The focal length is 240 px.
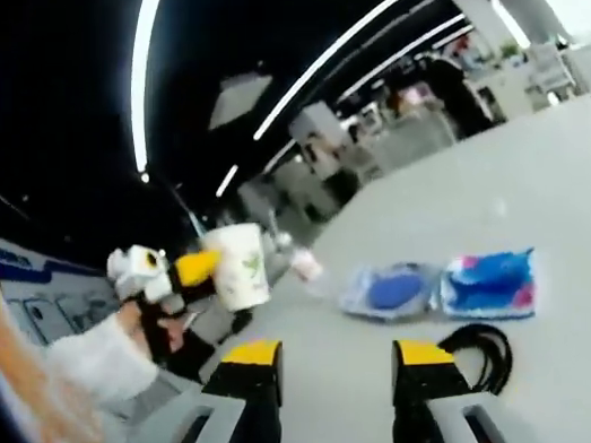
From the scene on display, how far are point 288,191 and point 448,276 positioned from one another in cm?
477.0

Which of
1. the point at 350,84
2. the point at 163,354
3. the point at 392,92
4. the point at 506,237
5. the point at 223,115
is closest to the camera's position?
the point at 163,354

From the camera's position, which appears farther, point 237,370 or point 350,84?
point 350,84

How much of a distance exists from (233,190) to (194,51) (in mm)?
3448

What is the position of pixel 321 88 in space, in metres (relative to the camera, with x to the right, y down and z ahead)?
(0.443, -2.743, 4.381)

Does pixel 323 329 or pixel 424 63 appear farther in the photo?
pixel 424 63

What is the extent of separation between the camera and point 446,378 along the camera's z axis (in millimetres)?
58

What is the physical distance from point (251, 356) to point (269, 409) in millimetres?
28

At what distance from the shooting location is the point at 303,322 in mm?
506

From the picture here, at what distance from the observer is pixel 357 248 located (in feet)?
2.121

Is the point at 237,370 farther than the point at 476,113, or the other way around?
the point at 476,113

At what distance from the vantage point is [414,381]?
2.44 inches

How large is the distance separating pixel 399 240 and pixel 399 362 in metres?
0.491

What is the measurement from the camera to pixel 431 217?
49.7cm

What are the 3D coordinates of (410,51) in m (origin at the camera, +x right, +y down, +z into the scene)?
(2.220, -3.649, 3.655)

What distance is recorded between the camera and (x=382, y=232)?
0.621m

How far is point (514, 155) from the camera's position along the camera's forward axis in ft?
1.336

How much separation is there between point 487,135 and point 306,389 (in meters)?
0.968

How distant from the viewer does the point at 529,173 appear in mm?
318

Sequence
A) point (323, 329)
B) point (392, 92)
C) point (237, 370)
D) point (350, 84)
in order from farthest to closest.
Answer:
point (350, 84)
point (392, 92)
point (323, 329)
point (237, 370)

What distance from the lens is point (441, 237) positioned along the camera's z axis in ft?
1.337

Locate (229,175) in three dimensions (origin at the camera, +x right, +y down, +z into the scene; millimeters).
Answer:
(-1490, -1028, 5201)

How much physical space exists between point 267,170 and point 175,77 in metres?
3.039
